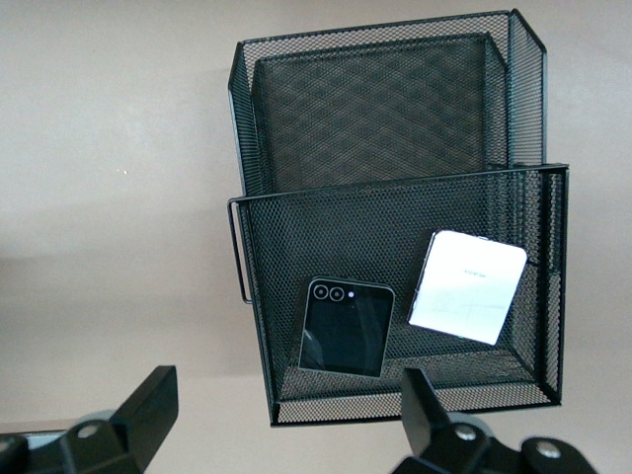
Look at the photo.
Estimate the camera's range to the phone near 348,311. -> around 0.315 m
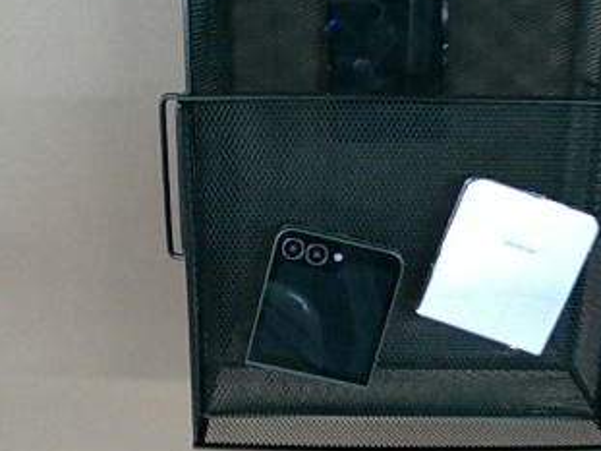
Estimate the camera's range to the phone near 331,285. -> around 0.407 m
